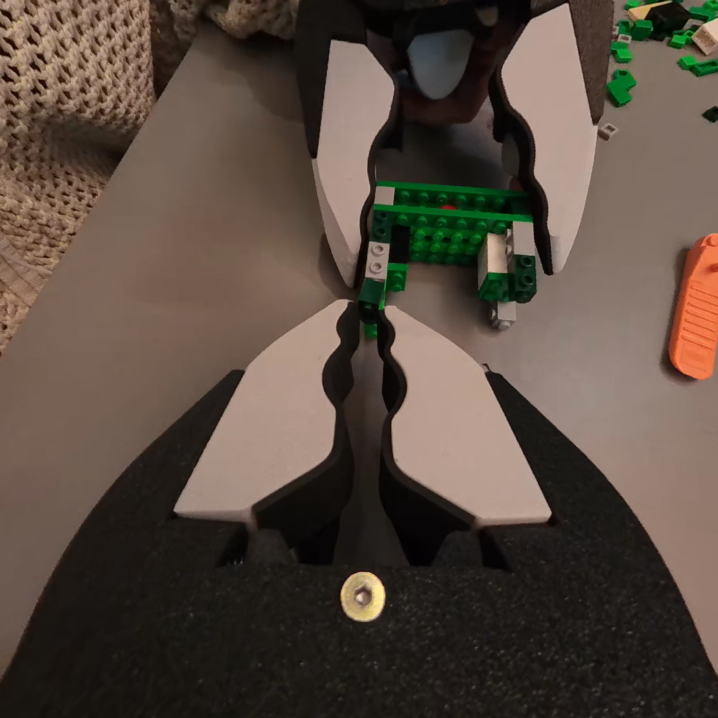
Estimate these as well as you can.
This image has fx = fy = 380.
[request] Is the surface at (659, 174) out past 100 mm from the camera?
A: Yes B: No
[reply] A: Yes
[request] How far away does the surface at (240, 116) sit from the point where this was shot?
A: 476 mm B: 217 mm C: 99 mm D: 45 mm
[reply] B: 217 mm
[request] Measure the surface at (659, 174) to the surface at (240, 116), straight line.
A: 117 mm B: 237 mm
[reply] B: 237 mm
[request] Which is more close to camera, the surface at (620, 400) or the surface at (212, 466)?
A: the surface at (620, 400) B: the surface at (212, 466)
[reply] B: the surface at (212, 466)
